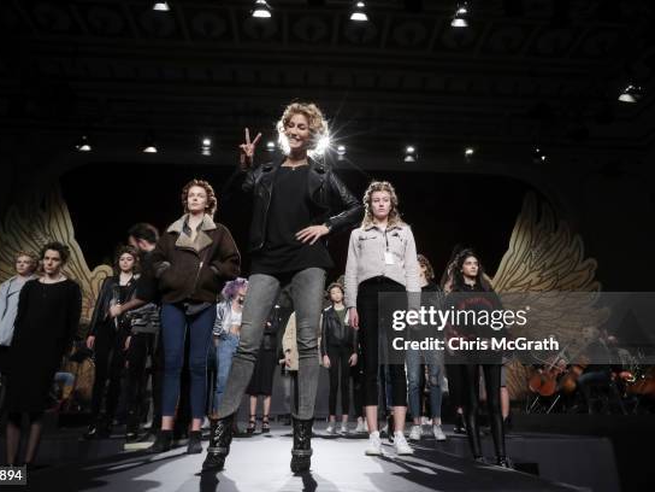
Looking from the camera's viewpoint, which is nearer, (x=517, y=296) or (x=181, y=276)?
(x=181, y=276)

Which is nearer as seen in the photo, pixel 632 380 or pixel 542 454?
pixel 542 454

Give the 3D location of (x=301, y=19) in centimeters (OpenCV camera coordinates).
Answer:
(-45, -393, 921)

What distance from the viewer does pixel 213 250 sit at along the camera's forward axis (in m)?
3.20

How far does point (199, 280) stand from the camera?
310cm

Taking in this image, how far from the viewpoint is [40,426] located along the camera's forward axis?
333 centimetres

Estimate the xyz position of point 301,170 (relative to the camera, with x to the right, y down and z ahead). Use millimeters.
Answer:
(-123, -356, 2503)

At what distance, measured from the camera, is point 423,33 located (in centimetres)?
946

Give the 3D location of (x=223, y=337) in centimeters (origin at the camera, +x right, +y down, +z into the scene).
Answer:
(-110, 95, 553)

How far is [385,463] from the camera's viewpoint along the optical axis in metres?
2.81

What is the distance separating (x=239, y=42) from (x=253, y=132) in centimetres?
269

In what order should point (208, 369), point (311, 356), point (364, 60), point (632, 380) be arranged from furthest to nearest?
point (364, 60) > point (632, 380) > point (208, 369) > point (311, 356)

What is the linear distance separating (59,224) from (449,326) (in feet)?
32.4

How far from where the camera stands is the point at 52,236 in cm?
1092

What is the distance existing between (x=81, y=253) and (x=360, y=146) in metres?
6.61

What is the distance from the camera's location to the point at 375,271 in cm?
332

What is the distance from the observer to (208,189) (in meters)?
3.42

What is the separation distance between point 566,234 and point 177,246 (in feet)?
34.8

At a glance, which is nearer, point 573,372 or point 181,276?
point 181,276

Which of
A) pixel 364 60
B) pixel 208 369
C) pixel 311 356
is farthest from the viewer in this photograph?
pixel 364 60

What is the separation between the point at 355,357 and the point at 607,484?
224cm

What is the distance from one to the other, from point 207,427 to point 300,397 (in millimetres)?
4482

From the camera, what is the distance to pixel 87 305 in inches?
410
